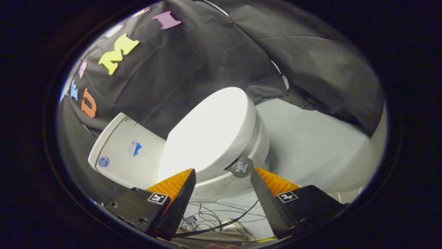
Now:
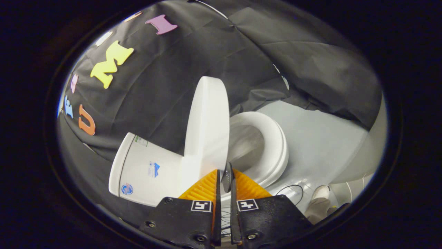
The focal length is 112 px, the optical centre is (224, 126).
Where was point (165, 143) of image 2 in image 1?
[159, 131]
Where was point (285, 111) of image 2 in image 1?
[281, 109]
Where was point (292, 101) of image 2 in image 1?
[290, 100]
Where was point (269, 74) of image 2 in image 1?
[267, 71]
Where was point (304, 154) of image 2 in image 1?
[294, 155]
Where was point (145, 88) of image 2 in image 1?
[146, 77]
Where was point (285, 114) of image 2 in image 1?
[280, 112]
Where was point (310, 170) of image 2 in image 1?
[298, 174]
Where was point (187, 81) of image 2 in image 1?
[185, 72]
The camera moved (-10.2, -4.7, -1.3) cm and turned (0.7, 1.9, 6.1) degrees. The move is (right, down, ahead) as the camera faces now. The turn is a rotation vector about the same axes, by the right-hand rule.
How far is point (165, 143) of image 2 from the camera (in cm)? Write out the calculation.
In image 1: (159, 131)
Lens distortion: too large to triangulate
Depth by eye ≈ 103.2 cm
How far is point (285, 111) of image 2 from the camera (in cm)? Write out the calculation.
In image 1: (281, 109)
Lens distortion: too large to triangulate
Depth by eye ≈ 81.4 cm
